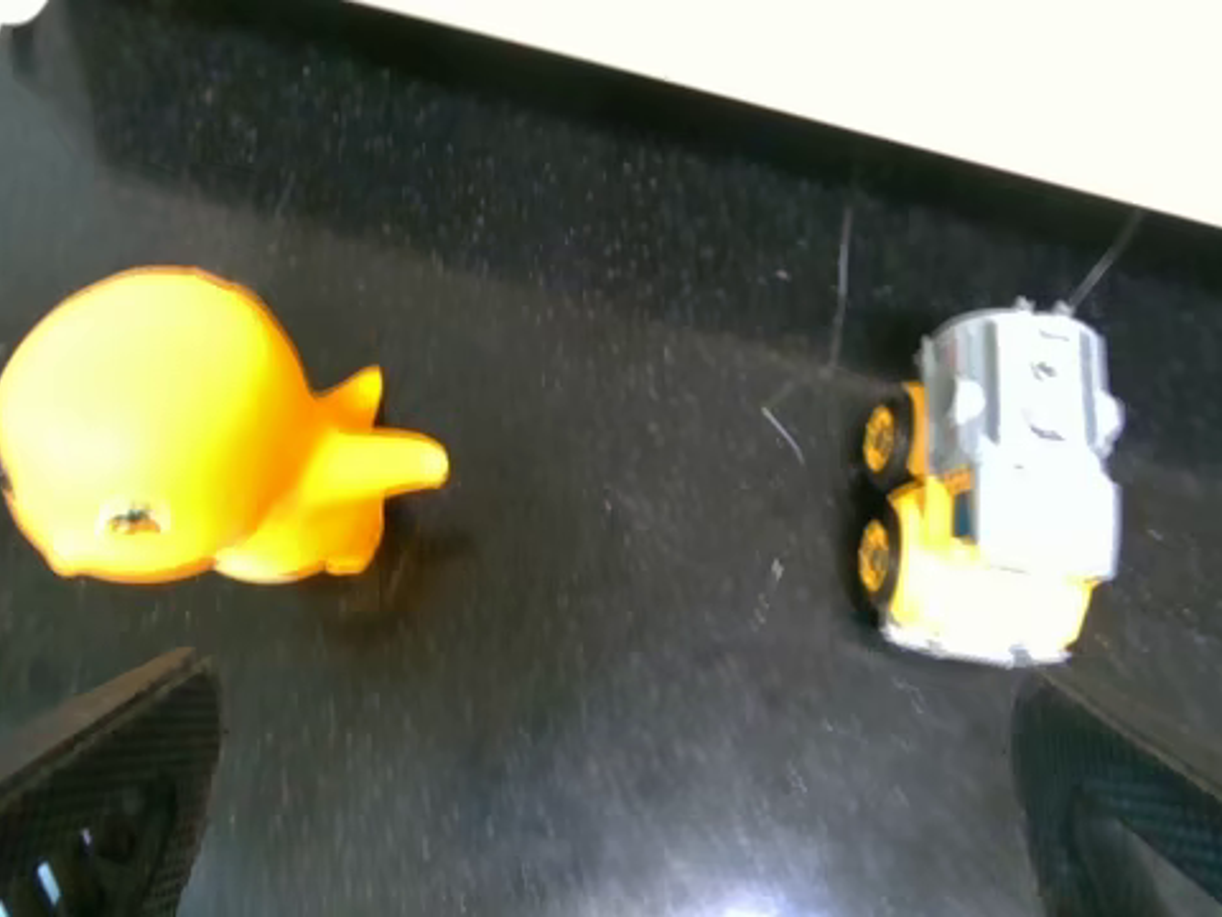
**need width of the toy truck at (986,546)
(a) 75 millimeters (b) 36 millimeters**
a

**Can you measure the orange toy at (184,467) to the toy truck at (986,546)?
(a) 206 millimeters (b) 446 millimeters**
a

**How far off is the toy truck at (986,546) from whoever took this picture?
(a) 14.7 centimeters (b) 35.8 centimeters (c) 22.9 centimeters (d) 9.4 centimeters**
c

